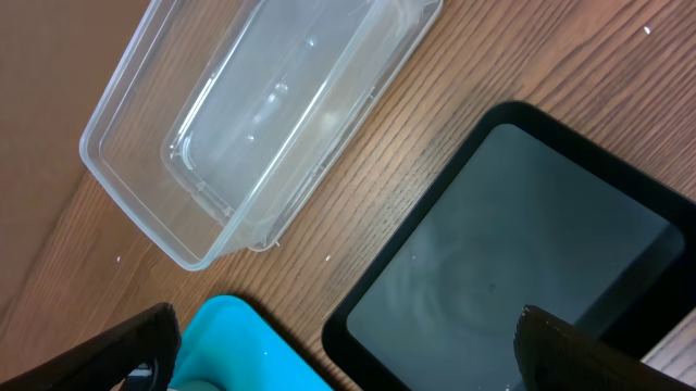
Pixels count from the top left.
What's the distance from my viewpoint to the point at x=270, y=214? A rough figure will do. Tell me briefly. 34 centimeters or so.
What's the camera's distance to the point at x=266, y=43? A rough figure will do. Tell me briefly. Estimated at 38 centimeters.
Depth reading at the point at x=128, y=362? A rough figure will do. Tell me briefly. Approximately 7 centimeters.
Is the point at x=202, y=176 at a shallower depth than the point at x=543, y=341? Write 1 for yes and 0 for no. 0
